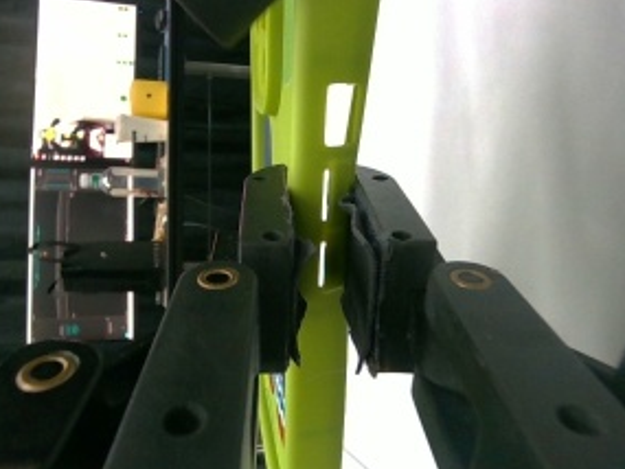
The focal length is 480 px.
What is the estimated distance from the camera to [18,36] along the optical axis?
6.012ft

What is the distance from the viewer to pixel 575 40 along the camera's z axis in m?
0.14

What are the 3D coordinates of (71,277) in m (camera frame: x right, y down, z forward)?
(-0.637, 0.113, 1.218)

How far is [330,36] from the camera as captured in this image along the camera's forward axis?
0.08m

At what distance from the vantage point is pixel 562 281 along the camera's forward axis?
5.77 inches

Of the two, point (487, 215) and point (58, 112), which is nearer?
point (487, 215)

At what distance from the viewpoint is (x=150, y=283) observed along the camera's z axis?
127.7 centimetres

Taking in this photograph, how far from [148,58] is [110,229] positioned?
69.7 centimetres

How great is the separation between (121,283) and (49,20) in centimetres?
111.2

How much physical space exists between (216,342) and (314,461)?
62 millimetres

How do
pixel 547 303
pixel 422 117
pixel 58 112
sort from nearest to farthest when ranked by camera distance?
pixel 547 303 < pixel 422 117 < pixel 58 112

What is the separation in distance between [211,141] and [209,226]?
1.146ft

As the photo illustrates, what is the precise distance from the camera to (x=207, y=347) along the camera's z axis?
0.198 ft

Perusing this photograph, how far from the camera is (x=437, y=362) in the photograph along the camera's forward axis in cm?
7.7

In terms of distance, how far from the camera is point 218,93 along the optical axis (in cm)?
188.2

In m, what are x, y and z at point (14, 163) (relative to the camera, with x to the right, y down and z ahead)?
(-1.209, -0.289, 1.843)

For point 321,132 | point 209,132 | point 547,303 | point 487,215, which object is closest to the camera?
point 321,132

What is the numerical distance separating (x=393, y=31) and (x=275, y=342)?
20.8 cm

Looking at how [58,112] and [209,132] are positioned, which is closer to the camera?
[58,112]

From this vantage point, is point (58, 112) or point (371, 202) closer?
point (371, 202)

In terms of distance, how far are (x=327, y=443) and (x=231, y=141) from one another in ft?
6.17

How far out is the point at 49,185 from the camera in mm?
1568

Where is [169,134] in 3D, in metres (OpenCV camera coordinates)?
(-0.371, -0.260, 1.212)
